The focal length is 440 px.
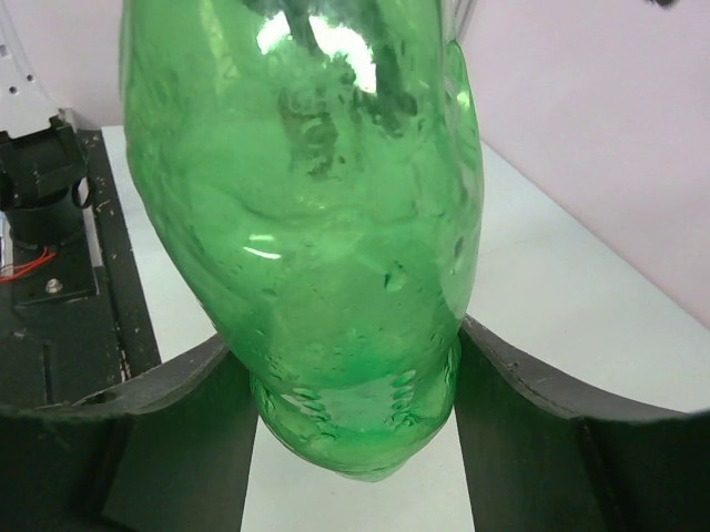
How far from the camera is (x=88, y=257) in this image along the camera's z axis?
47.3cm

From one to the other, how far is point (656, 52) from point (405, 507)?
27.06 inches

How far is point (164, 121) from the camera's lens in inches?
2.46

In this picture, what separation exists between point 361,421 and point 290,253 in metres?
0.05

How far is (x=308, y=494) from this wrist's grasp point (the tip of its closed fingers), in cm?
27.2

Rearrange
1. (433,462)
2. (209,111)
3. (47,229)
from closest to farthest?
(209,111), (433,462), (47,229)

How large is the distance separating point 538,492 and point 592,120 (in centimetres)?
78.7

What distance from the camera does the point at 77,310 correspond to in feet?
1.41

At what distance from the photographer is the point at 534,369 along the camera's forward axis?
0.09m

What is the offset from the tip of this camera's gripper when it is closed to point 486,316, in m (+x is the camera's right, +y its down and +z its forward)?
(0.159, 0.043, 0.393)

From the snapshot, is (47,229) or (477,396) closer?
(477,396)

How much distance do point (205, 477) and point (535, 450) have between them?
0.07 meters

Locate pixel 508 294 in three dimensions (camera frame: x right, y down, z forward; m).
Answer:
(0.199, 0.034, 0.580)

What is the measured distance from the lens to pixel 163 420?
0.07m

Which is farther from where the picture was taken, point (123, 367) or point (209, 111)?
point (123, 367)

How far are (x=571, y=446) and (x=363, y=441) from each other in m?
0.05

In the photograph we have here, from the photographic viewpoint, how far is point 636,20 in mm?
627

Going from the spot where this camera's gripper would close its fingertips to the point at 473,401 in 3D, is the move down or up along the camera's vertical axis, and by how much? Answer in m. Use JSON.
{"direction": "down", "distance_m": 0.018}

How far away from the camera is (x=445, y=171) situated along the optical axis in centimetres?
7.1

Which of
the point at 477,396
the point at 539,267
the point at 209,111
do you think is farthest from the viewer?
the point at 539,267

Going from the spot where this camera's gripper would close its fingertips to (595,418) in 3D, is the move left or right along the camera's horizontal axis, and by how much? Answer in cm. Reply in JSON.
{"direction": "right", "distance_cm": 3.2}

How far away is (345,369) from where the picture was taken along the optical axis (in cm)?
8.1

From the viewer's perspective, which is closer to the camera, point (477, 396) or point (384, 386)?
point (384, 386)

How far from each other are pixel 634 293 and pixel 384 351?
2.244 ft

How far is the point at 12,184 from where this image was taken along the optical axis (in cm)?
38.2

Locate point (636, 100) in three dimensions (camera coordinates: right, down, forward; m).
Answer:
(0.418, -0.256, 0.649)

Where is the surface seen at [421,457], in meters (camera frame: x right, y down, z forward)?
(0.056, 0.173, 0.397)
